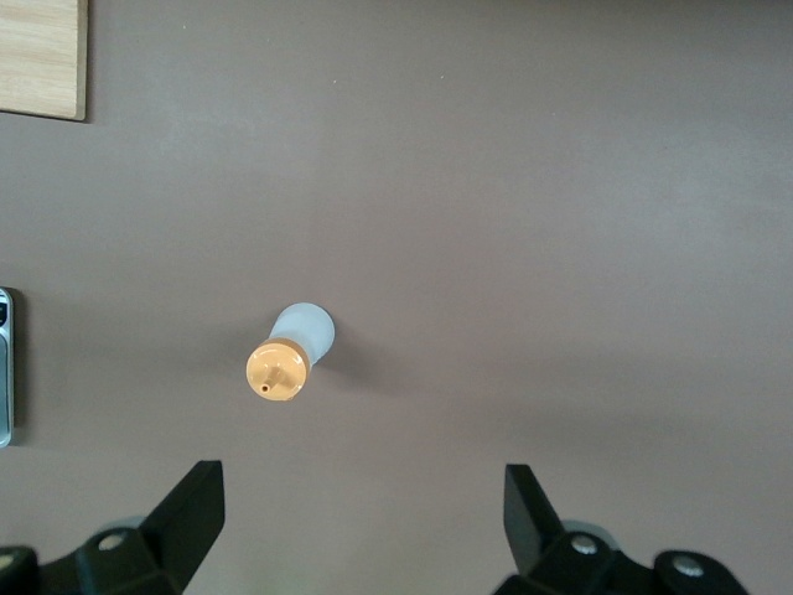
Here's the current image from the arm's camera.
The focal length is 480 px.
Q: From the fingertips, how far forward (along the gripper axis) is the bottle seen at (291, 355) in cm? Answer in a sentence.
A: In the gripper's forward direction, the gap from the tips to the bottle seen at (291, 355) measures 25.4 cm.
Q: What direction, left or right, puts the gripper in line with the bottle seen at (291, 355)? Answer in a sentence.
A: Relative to the end effector, the bottle seen at (291, 355) falls on the left.
